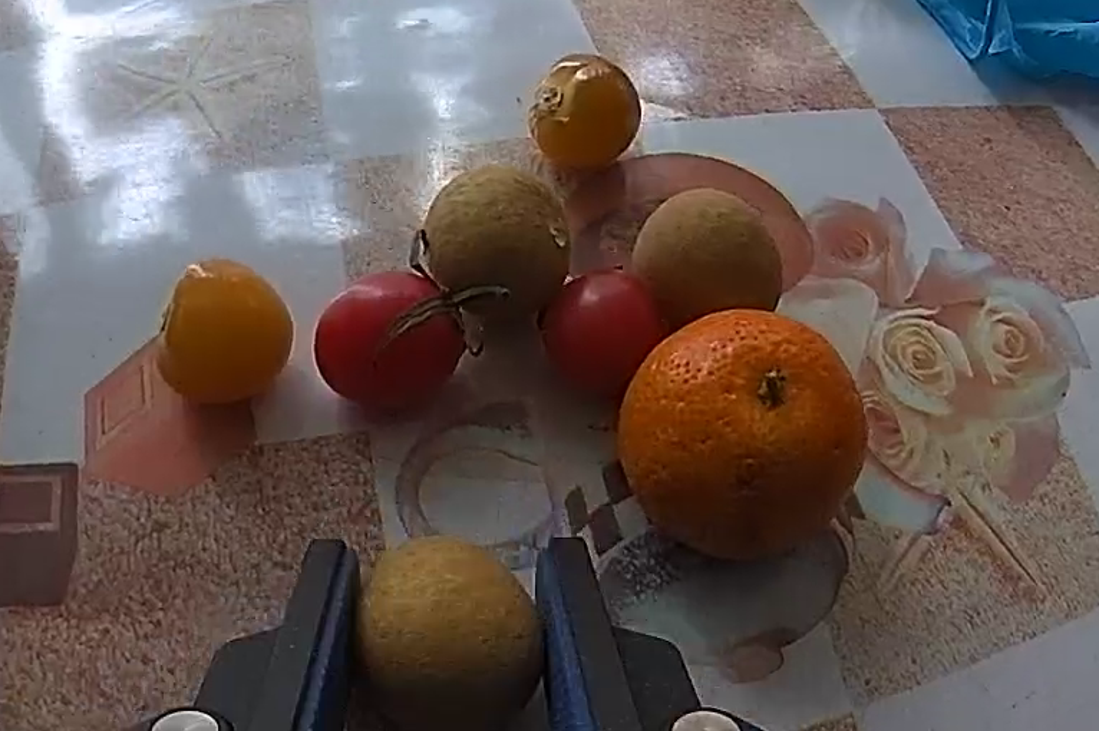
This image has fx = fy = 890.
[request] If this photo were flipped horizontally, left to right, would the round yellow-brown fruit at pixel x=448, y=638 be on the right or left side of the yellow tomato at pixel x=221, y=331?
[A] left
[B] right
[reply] A
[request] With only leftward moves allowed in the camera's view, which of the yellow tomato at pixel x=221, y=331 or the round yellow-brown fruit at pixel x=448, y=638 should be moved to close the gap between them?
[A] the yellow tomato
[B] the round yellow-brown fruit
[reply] B
